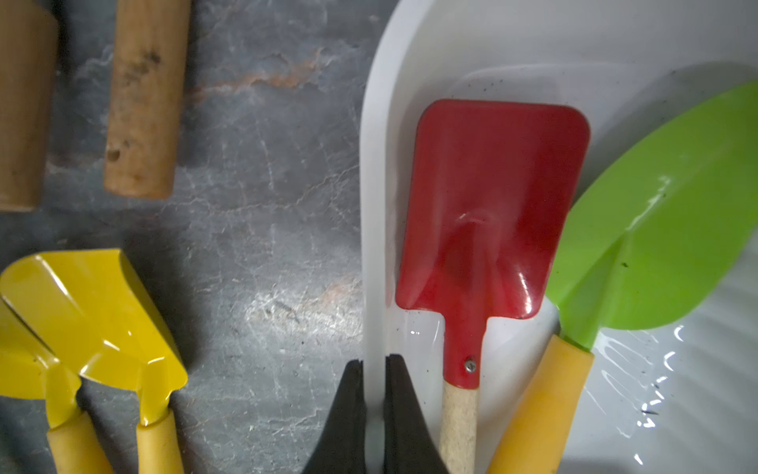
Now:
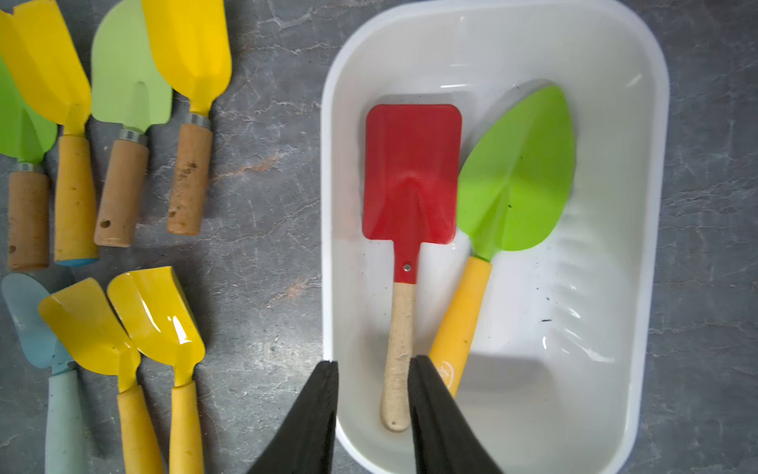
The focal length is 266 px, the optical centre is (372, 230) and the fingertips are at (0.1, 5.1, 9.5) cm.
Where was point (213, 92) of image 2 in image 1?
out of view
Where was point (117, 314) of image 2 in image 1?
[25, 322]
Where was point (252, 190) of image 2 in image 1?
[268, 122]
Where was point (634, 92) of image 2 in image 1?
out of view
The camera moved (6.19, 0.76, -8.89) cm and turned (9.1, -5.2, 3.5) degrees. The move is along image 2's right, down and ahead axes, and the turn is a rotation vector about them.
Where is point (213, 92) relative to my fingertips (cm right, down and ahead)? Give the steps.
In image 1: out of view, so can't triangulate
Estimated depth ≈ 21.4 cm
Right of the camera ≈ -12.9 cm
Down from the camera ≈ -10.3 cm
From the fingertips = (right, down, depth) − fingertips = (-12.9, -10.3, 21.4) − (0.1, 5.1, 9.5) = (-13.0, -15.4, 11.9) cm
Is that point where the fingertips would close? no
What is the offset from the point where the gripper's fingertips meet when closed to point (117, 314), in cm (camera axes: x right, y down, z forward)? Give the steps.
In image 1: (25, 322)
Lens distortion: small
With the camera's turn undone = (25, 322) rotated by (-9.1, 5.2, -3.5) degrees = (69, 380)
Disparity in y = 380 − 314 = 66 px
Pixels from centre = 380 − 230 = 150 px
Depth = (focal length × move down − pixels from centre × move ahead) / disparity = (266 × 0.76 − 150 × (-8.89)) / 66 = (202.16 − (-1333.5)) / 66 = 1535.66 / 66 = 23.3 cm
Right of the camera ≈ -22.5 cm
Down from the camera ≈ 6.9 cm
From the fingertips = (right, down, depth) − fingertips = (-22.5, 6.9, 23.3) − (0.1, 5.1, 9.5) = (-22.6, 1.8, 13.8) cm
Is that point where the fingertips would close? no
